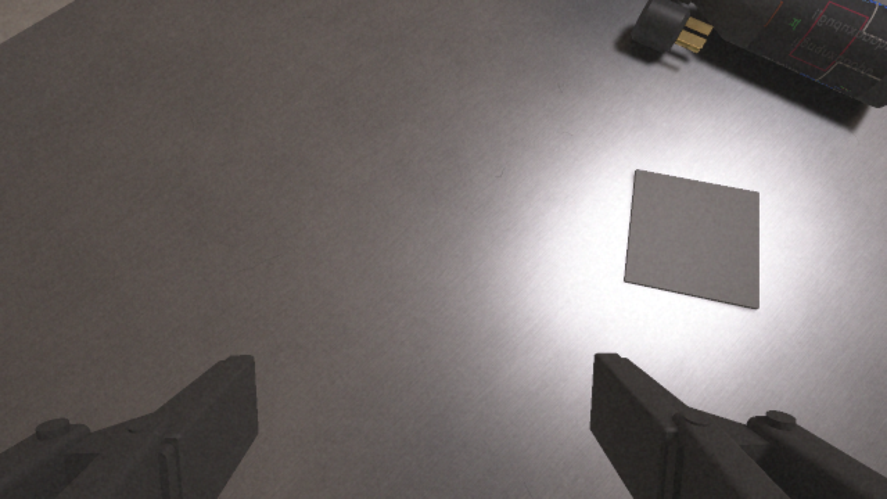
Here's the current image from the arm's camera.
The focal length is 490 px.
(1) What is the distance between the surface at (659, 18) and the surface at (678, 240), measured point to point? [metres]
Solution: 0.147 meters
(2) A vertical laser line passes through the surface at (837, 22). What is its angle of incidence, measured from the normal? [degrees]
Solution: 35°
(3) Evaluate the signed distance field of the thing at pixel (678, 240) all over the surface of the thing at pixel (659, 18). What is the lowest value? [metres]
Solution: 0.090 meters
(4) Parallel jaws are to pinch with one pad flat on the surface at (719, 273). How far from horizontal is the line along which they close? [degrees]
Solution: 90°
